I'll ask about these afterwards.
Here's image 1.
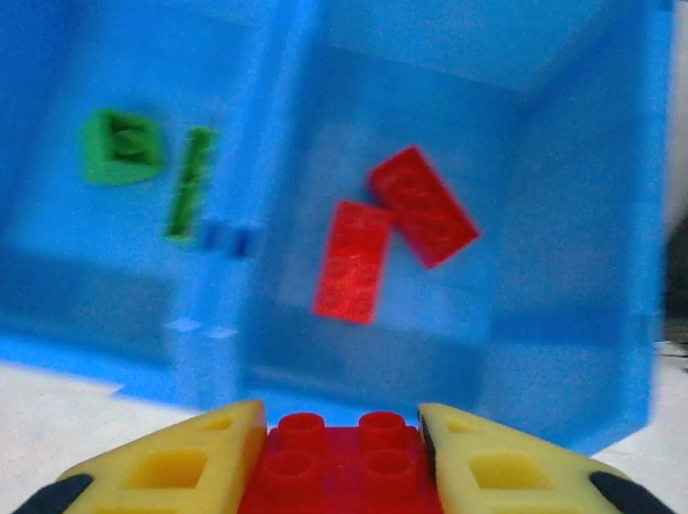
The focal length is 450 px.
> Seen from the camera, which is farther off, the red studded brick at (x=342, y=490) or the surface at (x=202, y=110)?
surface at (x=202, y=110)
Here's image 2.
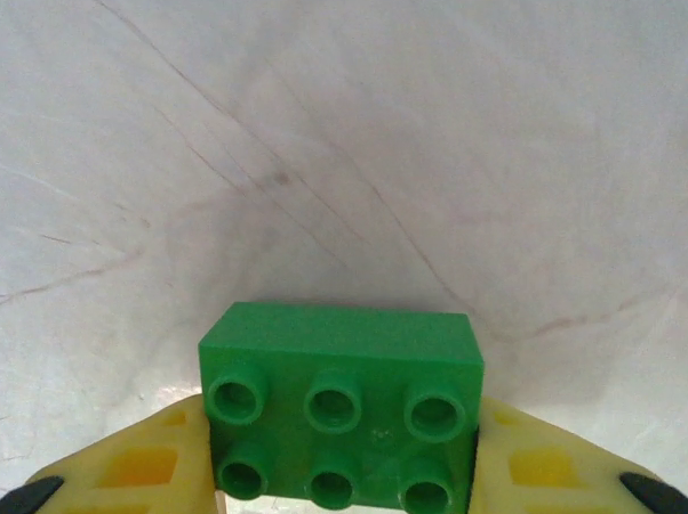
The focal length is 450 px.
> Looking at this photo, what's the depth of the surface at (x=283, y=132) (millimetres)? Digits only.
89
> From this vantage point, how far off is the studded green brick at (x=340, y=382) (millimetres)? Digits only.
72
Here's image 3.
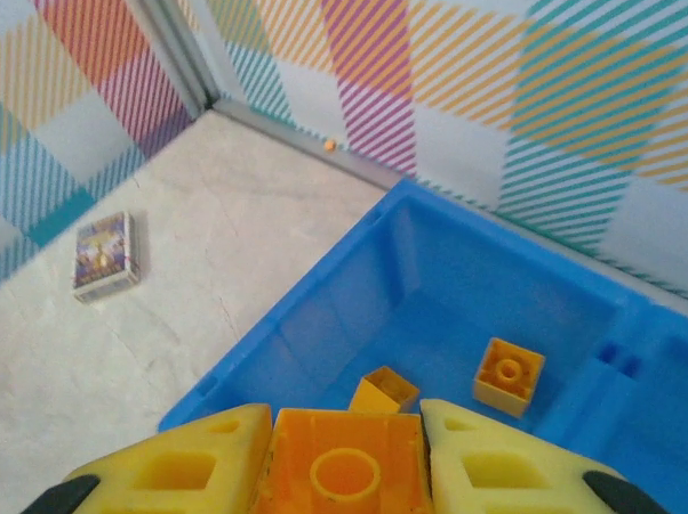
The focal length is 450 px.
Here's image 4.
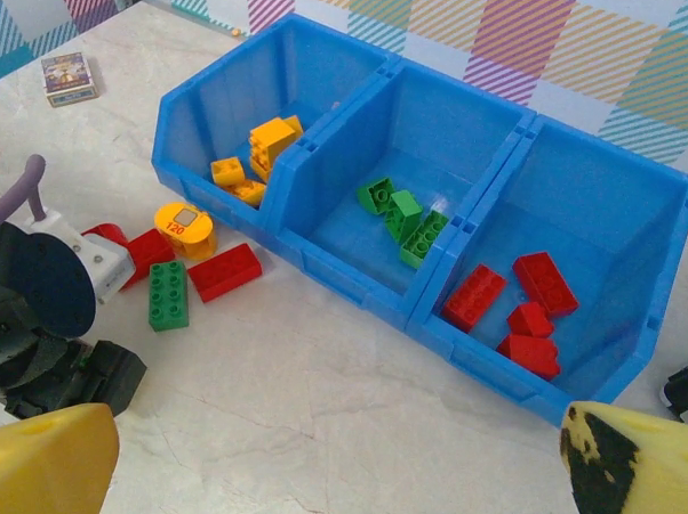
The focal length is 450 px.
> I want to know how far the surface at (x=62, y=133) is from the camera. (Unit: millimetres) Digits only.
550
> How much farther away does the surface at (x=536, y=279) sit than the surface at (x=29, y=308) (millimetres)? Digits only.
241
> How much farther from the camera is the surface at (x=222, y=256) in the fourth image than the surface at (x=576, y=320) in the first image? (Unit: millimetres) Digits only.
244
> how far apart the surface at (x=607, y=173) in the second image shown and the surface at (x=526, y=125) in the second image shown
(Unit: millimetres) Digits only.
19
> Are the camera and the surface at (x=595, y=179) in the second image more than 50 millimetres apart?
yes
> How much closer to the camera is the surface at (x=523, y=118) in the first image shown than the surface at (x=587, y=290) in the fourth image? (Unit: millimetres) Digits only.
171
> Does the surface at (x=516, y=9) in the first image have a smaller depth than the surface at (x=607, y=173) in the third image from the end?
no
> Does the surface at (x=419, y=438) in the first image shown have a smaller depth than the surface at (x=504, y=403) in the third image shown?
yes
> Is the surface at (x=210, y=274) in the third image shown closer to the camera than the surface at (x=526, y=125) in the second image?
no
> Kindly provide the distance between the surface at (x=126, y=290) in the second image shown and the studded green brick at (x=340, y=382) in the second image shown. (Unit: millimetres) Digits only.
56
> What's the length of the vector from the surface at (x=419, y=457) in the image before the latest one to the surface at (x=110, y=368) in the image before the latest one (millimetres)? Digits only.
387
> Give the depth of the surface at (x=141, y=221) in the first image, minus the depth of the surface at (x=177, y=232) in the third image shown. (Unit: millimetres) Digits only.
-207
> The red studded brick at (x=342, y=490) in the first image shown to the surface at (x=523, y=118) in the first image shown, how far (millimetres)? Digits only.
271
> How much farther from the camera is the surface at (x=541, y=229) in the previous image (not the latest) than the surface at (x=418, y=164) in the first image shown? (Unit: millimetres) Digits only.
138
